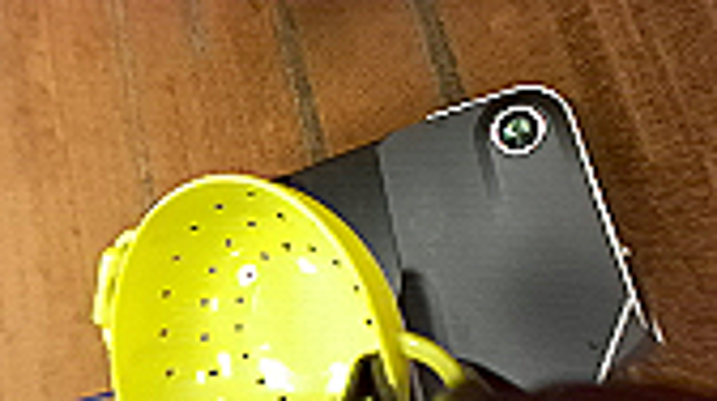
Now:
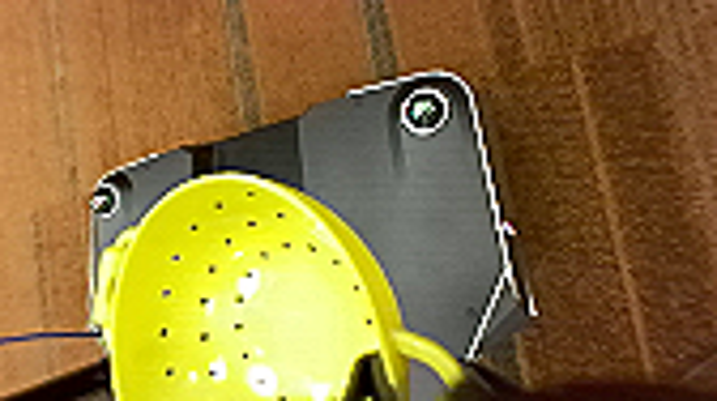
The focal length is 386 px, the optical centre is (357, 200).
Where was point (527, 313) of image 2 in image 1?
[654, 340]
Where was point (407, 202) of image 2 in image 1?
[505, 227]
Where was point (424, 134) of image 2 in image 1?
[519, 154]
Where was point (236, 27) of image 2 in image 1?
[296, 55]
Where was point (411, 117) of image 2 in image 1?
[503, 138]
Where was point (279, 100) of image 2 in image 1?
[343, 122]
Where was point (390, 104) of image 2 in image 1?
[476, 125]
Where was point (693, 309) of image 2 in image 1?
out of view
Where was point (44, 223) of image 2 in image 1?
hidden
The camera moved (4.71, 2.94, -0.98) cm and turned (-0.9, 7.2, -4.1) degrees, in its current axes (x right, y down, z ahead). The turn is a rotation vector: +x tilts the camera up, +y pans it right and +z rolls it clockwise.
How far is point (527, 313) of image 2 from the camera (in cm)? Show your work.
In image 1: (654, 340)
Lens distortion: small
Corrected for the turn = (654, 340) rotated by (0.9, -7.2, 4.1) degrees = (573, 340)
Parallax in x = 573 - 527 = 46 px
Pixels from centre = 573 - 357 = 216 px
Depth = (focal length * move right - pixels from centre * move ahead) / parallax = (386 * 4.71 - 216 * (-0.98)) / 46 = (1818.06 - (-211.68)) / 46 = 2029.74 / 46 = 44.1 cm
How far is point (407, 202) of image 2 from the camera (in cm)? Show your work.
In image 1: (505, 227)
Lens distortion: small
Corrected for the turn = (505, 227) rotated by (0.9, -7.2, 4.1) degrees = (450, 228)
Parallax in x = 450 - 407 = 43 px
Pixels from centre = 450 - 357 = 93 px
Depth = (focal length * move right - pixels from centre * move ahead) / parallax = (386 * 4.71 - 93 * (-0.98)) / 43 = (1818.06 - (-91.14)) / 43 = 1909.2 / 43 = 44.4 cm
